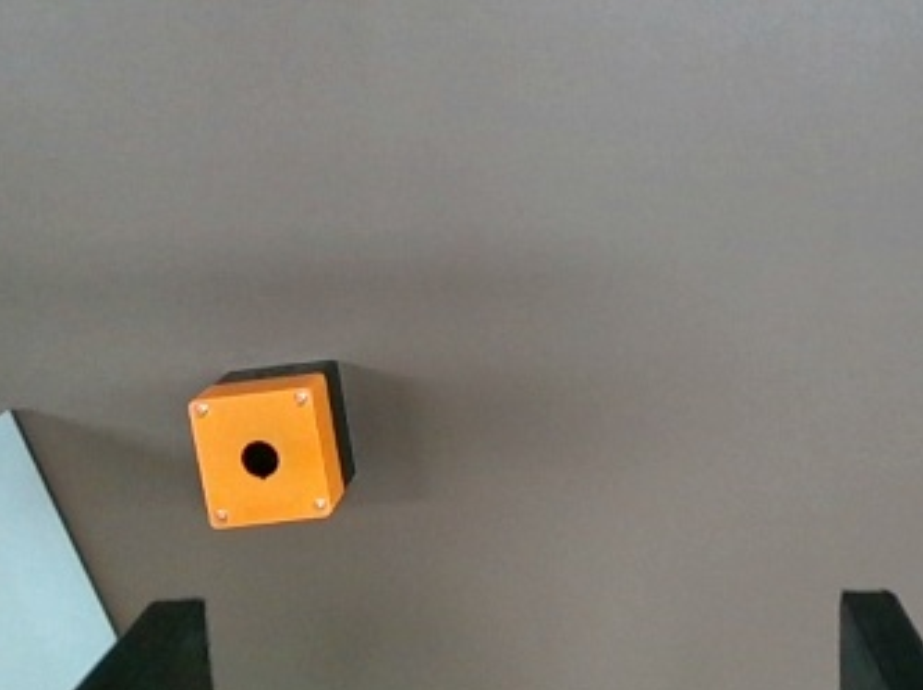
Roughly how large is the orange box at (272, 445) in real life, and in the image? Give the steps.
Actual size ≈ 8.9 cm
Edge pixels: (260, 370), (284, 520)
Size in pixels = √((284 - 260)² + (520 - 370)²) = 152 px
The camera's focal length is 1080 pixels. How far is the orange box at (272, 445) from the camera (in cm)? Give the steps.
Distance from the camera = focal length · actual size / size in pixels = 1080 · 8.9 / 152 = 63.2 cm
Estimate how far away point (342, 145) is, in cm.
65.2
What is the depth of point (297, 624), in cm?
69.5
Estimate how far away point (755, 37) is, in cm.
63.9
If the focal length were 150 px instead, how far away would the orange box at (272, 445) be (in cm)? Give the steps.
Distance from the camera = focal length · actual size / size in pixels = 150 · 8.9 / 152 = 8.8 cm
